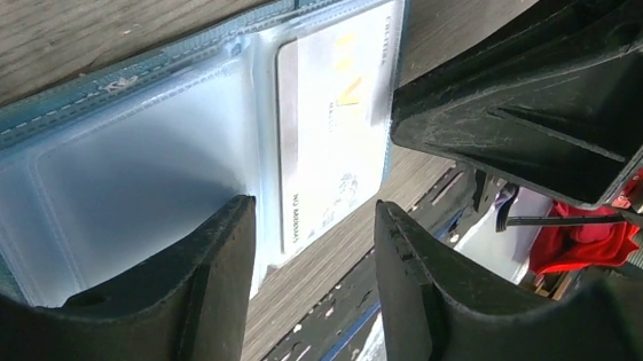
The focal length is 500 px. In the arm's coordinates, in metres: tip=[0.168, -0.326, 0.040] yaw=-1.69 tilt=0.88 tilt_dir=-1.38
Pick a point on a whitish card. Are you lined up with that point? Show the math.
Whitish card: pixel (334, 126)
Going straight down, the gripper lands at: (271, 181)
Offset right in the image ≈ 0.027 m
Offset up in the image ≈ 0.008 m
Image right, in the arm's axes = (cos(yaw), sin(yaw)) = (cos(-1.69), sin(-1.69)) = (-0.119, -0.993)
Image up, in the arm's axes = (-sin(yaw), cos(yaw)) = (0.993, -0.119)
Move = offset right * image right + offset up * image up = 0.027 * (-0.119, -0.993) + 0.008 * (0.993, -0.119) = (0.005, -0.028) m
Goal = tip + move = (0.168, -0.326) + (0.005, -0.028) = (0.173, -0.354) m
Length of the move = sqrt(0.005^2 + (-0.028)^2) = 0.028 m
Lined up (within 0.02 m)? 0.028 >= 0.02, so no
